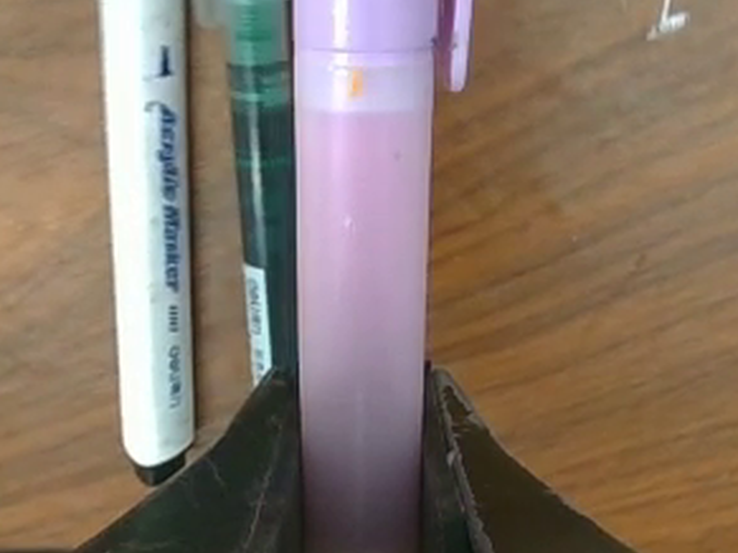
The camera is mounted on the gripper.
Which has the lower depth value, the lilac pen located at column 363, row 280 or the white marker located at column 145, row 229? The lilac pen is closer.
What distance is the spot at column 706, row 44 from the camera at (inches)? 6.1 inches.
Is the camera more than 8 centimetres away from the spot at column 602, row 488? Yes
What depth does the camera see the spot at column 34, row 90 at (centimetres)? The spot at column 34, row 90 sits about 16.6 centimetres away.
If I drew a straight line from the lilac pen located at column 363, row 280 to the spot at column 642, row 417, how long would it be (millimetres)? Straight line: 99 millimetres.
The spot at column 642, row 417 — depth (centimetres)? Roughly 18.4 centimetres from the viewpoint.
